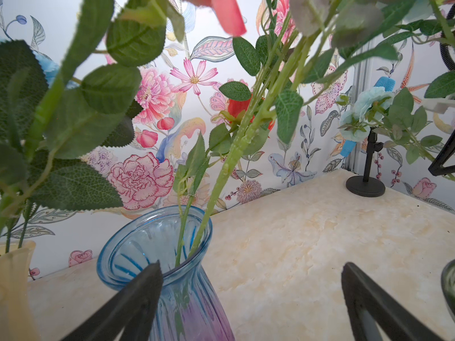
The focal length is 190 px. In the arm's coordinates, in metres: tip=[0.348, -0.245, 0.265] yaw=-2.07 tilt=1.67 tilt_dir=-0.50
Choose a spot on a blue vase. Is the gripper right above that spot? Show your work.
Blue vase: pixel (191, 316)
Where the gripper would land: below the image
Offset right in the image ≈ -0.068 m
Offset up in the image ≈ 0.053 m
Image right, in the arm's axes = (cos(yaw), sin(yaw)) = (cos(-2.07), sin(-2.07)) = (-0.479, -0.878)
Image up, in the arm's axes = (-sin(yaw), cos(yaw)) = (0.878, -0.479)
Move = offset right × image right + offset up × image up = -0.068 × (-0.479, -0.878) + 0.053 × (0.878, -0.479) = (0.079, 0.034) m
Target = tip + move = (0.348, -0.245) + (0.079, 0.034) = (0.427, -0.211) m
Distance to move = √(0.079² + 0.034²) = 0.086 m
Lined up (within 0.02 m)? 0.086 ≥ 0.02, so no
